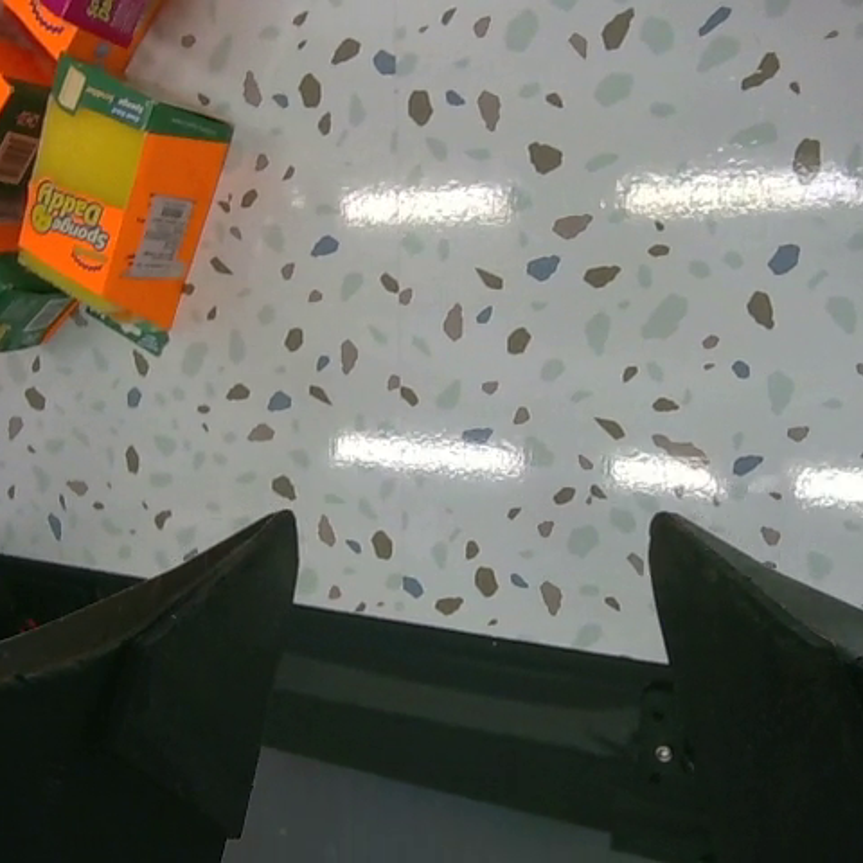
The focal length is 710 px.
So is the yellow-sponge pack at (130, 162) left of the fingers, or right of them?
left
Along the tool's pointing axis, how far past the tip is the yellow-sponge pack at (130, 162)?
around 0.278 m
